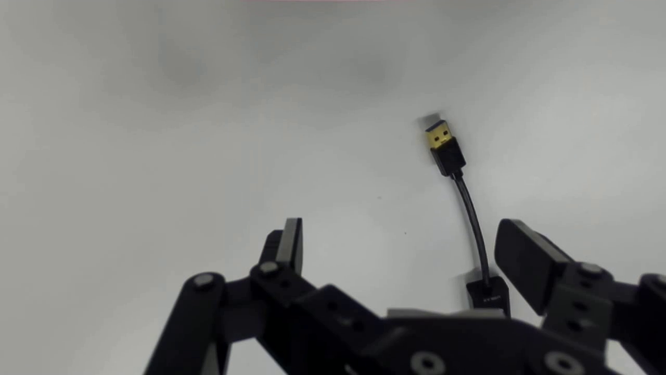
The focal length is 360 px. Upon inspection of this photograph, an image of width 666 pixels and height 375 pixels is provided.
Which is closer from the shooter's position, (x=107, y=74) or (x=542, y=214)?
(x=107, y=74)

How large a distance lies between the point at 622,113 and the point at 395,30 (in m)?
0.140

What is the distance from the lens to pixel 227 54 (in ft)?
0.591

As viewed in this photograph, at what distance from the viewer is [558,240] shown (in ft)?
0.816

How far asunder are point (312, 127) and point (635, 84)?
0.581 ft

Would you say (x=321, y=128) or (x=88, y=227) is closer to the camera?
(x=321, y=128)

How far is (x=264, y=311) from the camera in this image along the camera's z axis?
4.22 inches

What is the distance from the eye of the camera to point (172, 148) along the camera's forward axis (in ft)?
0.673

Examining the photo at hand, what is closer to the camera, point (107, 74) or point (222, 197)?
point (107, 74)

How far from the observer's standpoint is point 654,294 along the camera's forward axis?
0.100 m

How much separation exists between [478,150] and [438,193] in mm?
35

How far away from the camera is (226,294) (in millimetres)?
108

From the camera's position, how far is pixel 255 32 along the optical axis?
0.175 m

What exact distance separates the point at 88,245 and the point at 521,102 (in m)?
0.285

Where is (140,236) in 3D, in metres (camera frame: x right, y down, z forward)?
(-0.124, 0.033, 0.237)

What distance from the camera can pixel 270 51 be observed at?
0.180 meters

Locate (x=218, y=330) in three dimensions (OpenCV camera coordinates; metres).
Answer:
(-0.029, 0.038, 0.093)

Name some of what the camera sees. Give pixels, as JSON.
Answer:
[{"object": "short cable", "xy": [473, 218]}]
